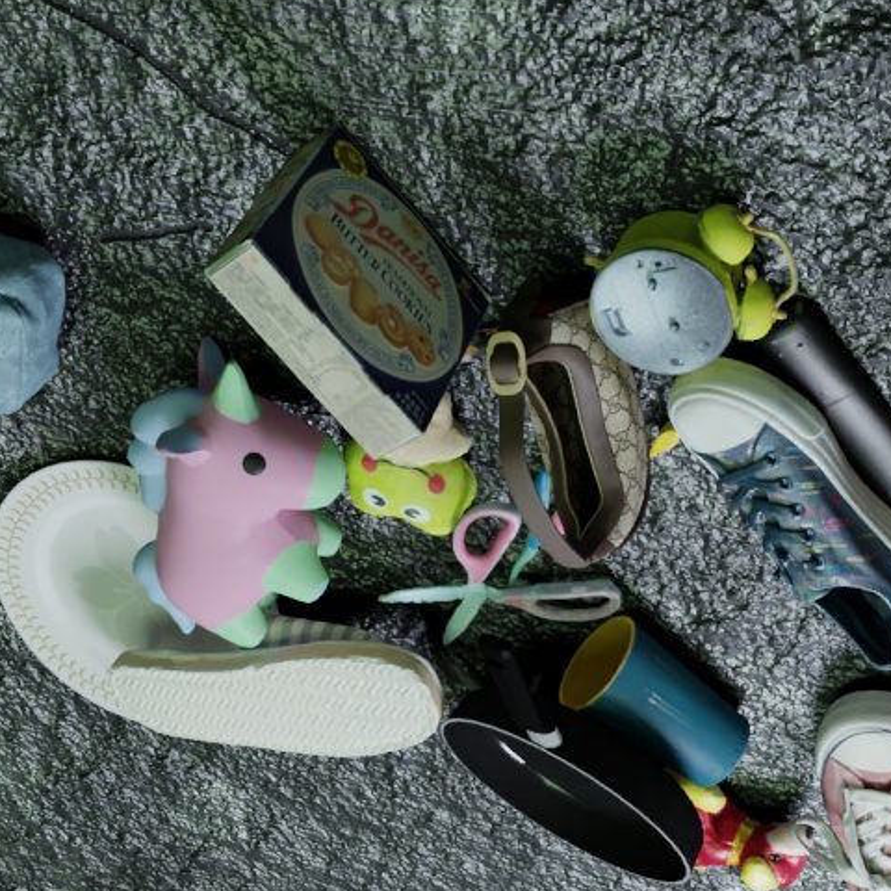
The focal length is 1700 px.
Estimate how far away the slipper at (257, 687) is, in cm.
125.1
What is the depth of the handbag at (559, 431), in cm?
99.4
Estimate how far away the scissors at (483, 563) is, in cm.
116.8
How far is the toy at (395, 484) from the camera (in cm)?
111.1
